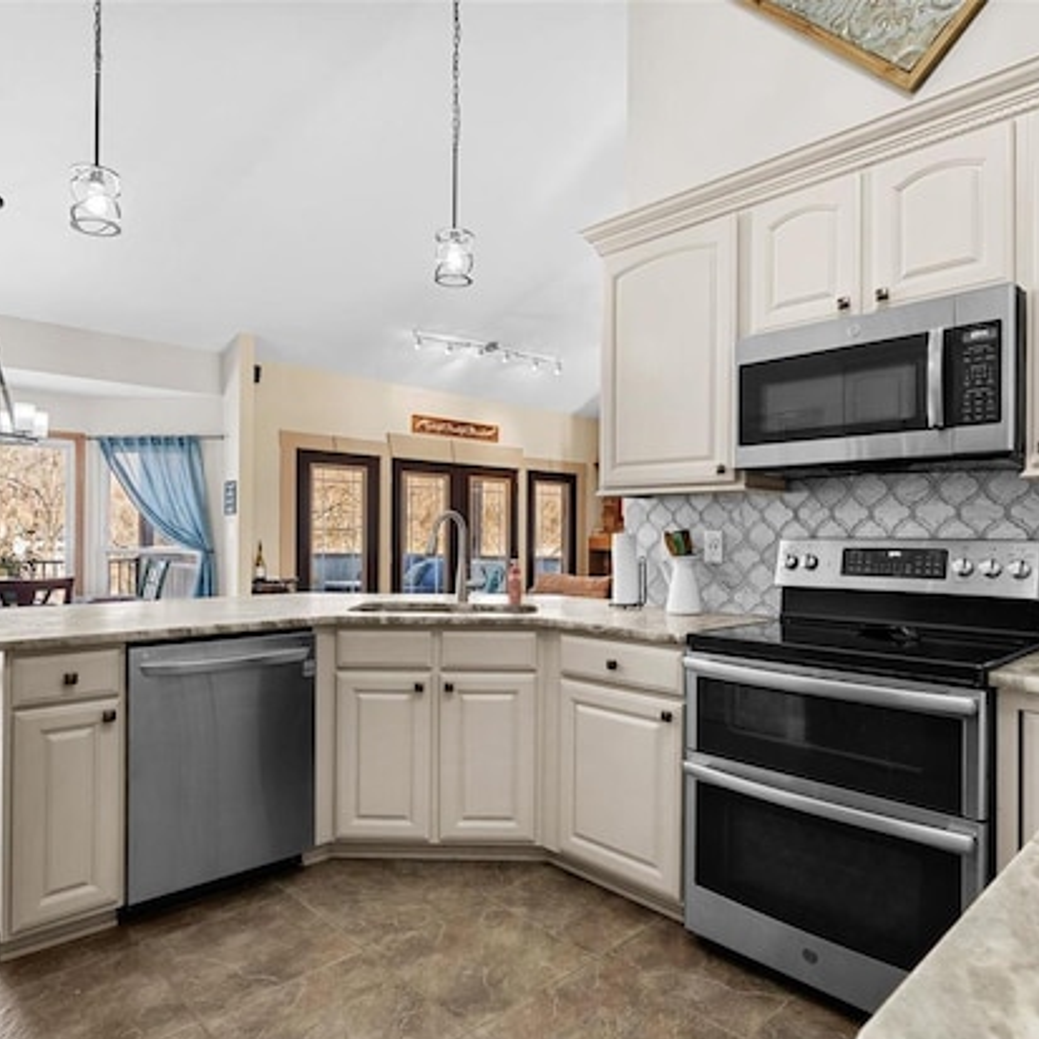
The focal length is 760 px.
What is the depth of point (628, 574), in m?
2.998
